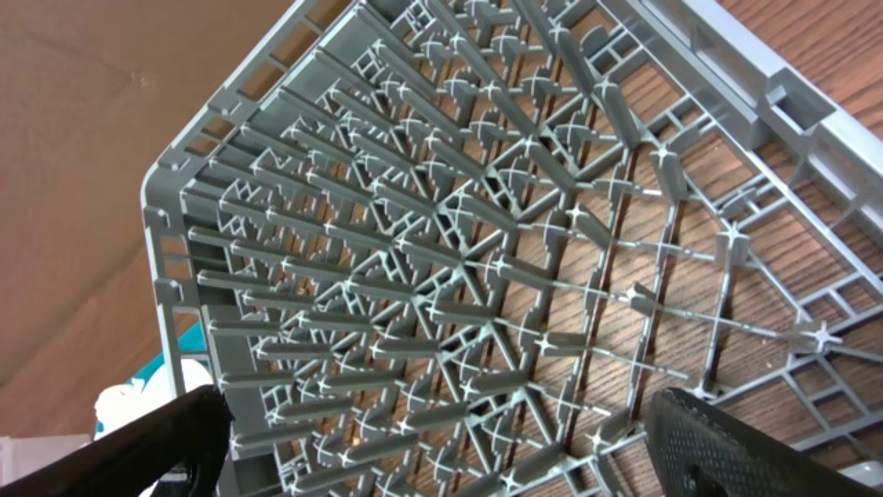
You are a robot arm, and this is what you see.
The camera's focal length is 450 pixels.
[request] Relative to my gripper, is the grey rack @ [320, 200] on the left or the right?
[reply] Left
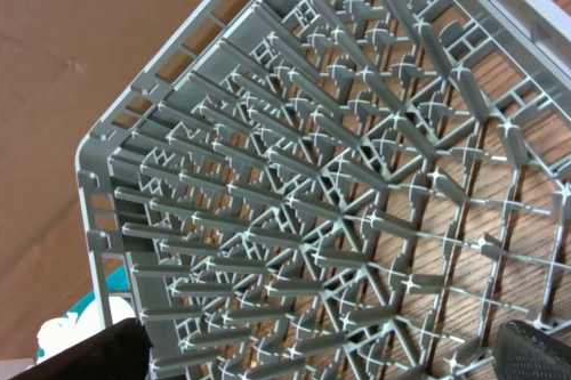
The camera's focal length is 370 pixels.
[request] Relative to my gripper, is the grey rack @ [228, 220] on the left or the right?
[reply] Left
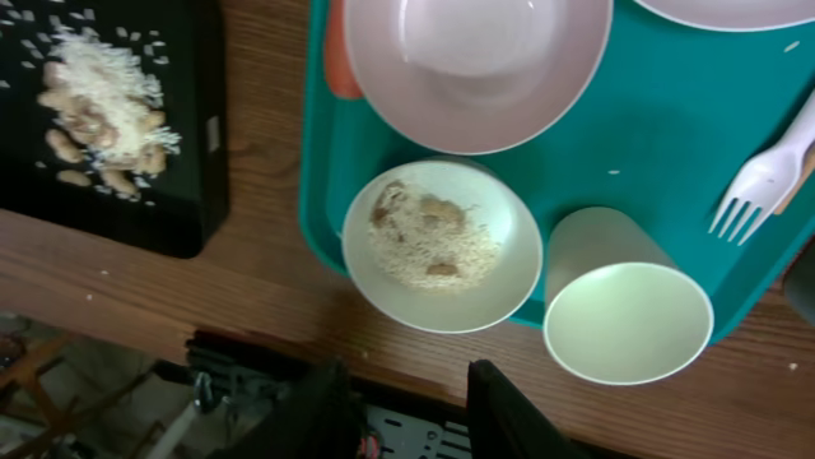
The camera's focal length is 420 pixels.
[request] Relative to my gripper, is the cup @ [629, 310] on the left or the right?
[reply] Right
